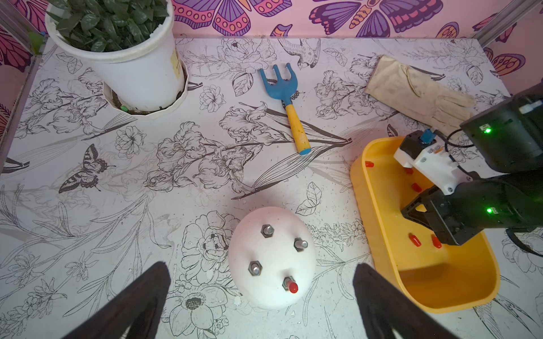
The distance from the fingertips to the smooth white dome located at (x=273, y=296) is 6 inches.
